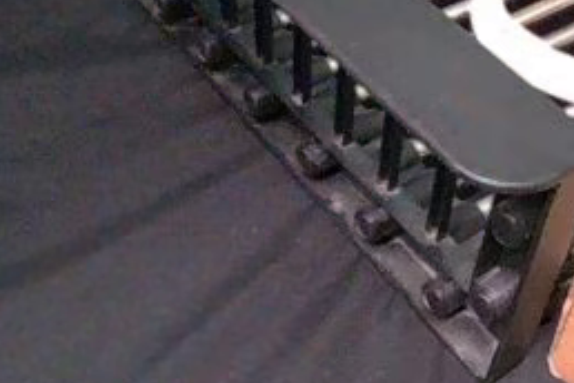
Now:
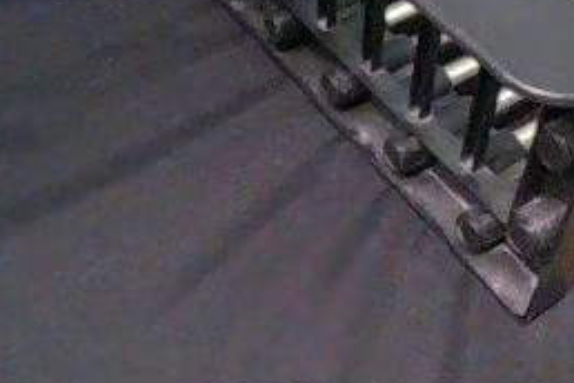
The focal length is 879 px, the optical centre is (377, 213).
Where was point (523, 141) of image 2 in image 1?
[484, 212]
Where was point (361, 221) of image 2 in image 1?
[333, 287]
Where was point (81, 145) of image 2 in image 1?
[67, 214]
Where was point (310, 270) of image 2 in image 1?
[283, 335]
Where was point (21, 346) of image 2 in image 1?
out of view
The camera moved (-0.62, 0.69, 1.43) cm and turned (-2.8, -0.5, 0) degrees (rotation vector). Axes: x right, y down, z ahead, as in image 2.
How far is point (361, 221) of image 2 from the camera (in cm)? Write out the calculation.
In image 1: (333, 287)
Lens distortion: small
With the camera's turn undone = (333, 287) rotated by (2.8, 0.5, 0) degrees = (341, 244)
Disparity in y = 244 - 221 = 23 px
Pixels from centre = 244 - 213 = 31 px
Depth = (focal length * move down - pixels from centre * move ahead) / disparity = (879 * 0.69 - 31 * 1.43) / 23 = (606.51 - 44.33) / 23 = 562.18 / 23 = 24.4 cm
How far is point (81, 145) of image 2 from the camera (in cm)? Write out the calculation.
In image 1: (67, 214)
Lens distortion: small
With the camera's turn undone = (67, 214) rotated by (2.8, 0.5, 0) degrees = (75, 171)
Disparity in y = 171 - 145 = 26 px
Pixels from centre = 171 - 213 = -42 px
Depth = (focal length * move down - pixels from centre * move ahead) / disparity = (879 * 0.69 - (-42) * 1.43) / 26 = (606.51 - (-60.06)) / 26 = 666.57 / 26 = 25.6 cm
